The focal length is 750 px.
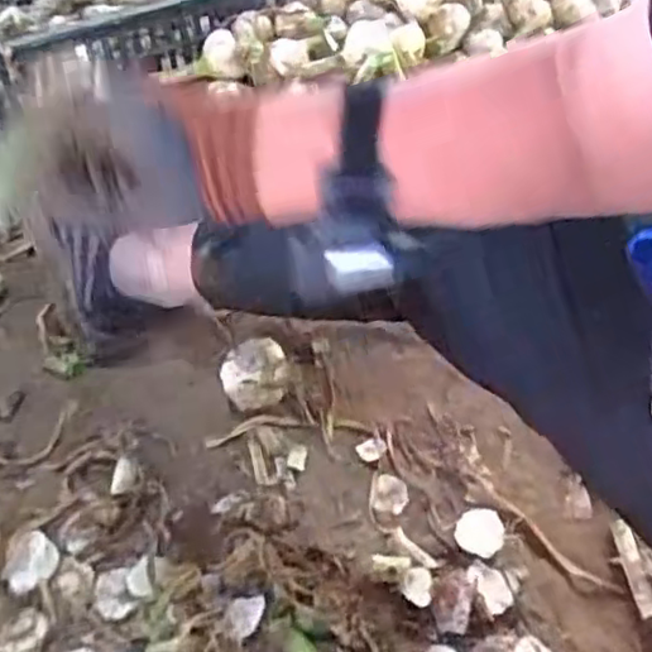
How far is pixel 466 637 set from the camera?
570 mm

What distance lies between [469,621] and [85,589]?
11.27 inches

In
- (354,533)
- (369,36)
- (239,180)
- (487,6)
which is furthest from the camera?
(487,6)

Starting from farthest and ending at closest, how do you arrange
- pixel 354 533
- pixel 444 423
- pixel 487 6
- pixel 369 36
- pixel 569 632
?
pixel 487 6
pixel 369 36
pixel 444 423
pixel 354 533
pixel 569 632

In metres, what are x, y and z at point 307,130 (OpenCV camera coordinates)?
(-0.009, -0.097, 0.367)

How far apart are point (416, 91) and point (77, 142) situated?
180mm

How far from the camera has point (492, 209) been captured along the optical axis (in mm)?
365

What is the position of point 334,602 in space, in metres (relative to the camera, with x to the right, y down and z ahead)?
(0.008, 0.195, 0.578)

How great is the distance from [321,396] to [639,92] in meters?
0.461

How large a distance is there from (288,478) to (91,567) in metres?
0.164

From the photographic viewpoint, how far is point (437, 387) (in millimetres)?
736

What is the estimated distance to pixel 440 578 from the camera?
59.5 centimetres

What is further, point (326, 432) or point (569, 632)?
point (326, 432)

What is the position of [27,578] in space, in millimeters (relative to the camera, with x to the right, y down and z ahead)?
(-224, 186, 619)

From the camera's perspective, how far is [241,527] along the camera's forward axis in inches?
25.31

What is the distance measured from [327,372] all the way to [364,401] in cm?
4.6

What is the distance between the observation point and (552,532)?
633mm

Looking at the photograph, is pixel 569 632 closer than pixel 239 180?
No

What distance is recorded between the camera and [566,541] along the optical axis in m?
0.627

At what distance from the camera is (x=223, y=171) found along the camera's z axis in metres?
0.373

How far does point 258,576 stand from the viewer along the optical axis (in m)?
0.603

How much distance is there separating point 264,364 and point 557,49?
413 mm

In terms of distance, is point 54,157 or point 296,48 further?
point 296,48
